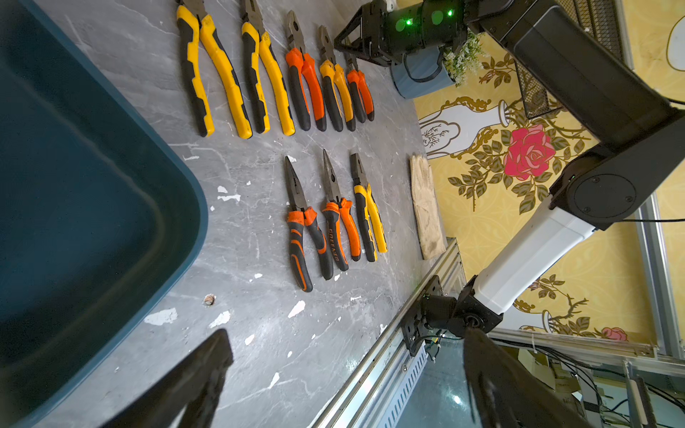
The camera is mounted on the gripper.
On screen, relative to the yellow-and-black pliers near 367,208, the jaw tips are lower.
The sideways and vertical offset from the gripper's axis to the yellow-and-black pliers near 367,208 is 4.1 cm right and 10.4 cm down.
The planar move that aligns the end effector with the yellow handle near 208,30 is 14.1 cm left and 12.9 cm up.
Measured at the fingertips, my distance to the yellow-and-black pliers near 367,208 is 33.1 cm.
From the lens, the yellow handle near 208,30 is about 24.7 cm away.
